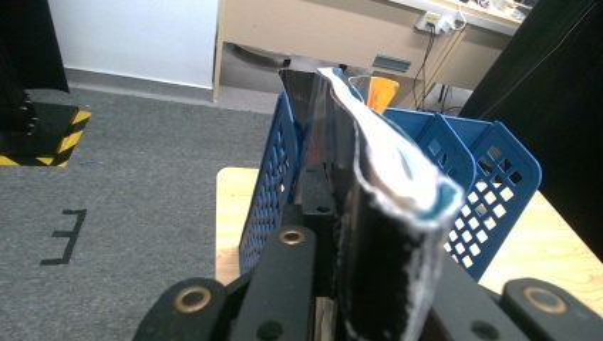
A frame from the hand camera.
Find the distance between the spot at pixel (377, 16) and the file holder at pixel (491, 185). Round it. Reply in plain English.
It comes to 1.4 m.
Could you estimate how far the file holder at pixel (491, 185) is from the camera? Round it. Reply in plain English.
That's 0.3 m.
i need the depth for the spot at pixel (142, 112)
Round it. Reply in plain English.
Maybe 1.4 m.
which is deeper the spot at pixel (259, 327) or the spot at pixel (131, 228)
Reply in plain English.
the spot at pixel (131, 228)
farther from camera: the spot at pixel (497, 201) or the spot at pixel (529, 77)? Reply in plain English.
the spot at pixel (529, 77)
